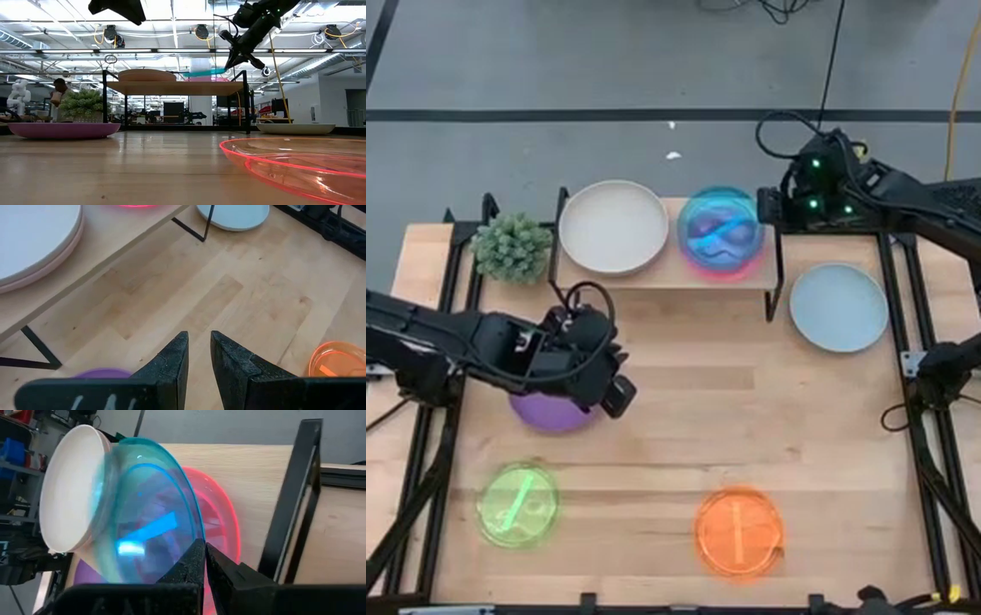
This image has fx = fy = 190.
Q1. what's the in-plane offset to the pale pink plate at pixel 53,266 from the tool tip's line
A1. 14.7 cm to the left and 3.3 cm up, then it's aligned.

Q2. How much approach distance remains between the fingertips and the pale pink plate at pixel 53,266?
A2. Estimated 9.8 cm.

